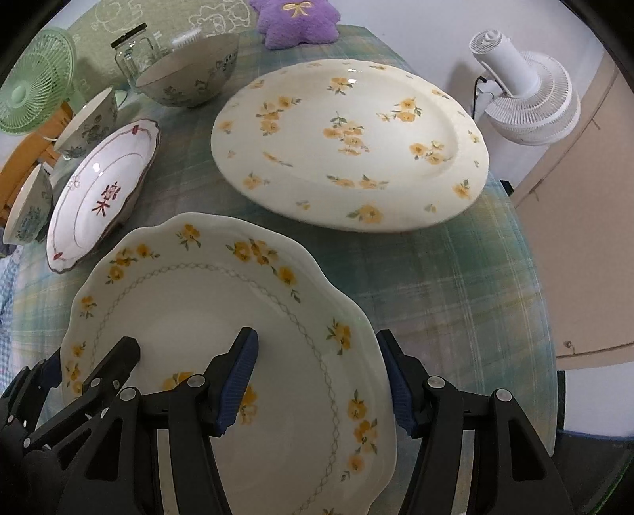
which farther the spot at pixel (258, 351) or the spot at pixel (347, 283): spot at pixel (347, 283)
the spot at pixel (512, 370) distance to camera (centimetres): 11.3
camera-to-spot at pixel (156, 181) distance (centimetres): 18.0
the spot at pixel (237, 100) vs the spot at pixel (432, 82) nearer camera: spot at pixel (237, 100)
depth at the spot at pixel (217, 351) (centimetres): 12.1
